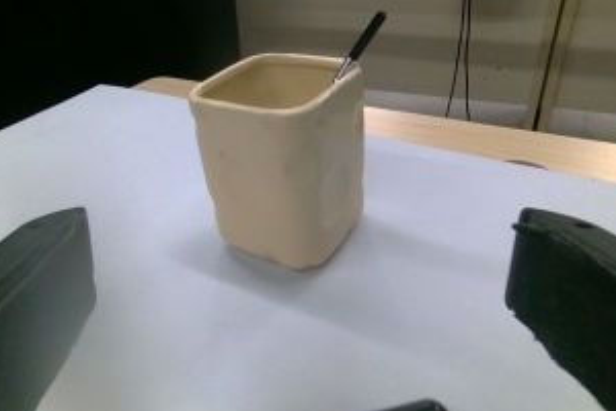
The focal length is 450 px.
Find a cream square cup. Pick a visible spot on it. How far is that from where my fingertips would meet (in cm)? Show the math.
Where the fingertips would meet: at (295, 220), depth ≈ 11.2 cm
Cream square cup: at (278, 118), depth ≈ 21.3 cm
Ahead = object depth − fingertip depth = 21.3 − 11.2 = 10.1 cm
Right of the fingertips ≈ 0.0 cm
Down from the fingertips ≈ -4.3 cm
Total distance = √(ahead² + right² + down²) = √(10.1² + 0.0² + (-4.3)²) = 11.0 cm
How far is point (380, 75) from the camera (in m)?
1.528
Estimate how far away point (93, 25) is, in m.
1.195
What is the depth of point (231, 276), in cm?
28.0
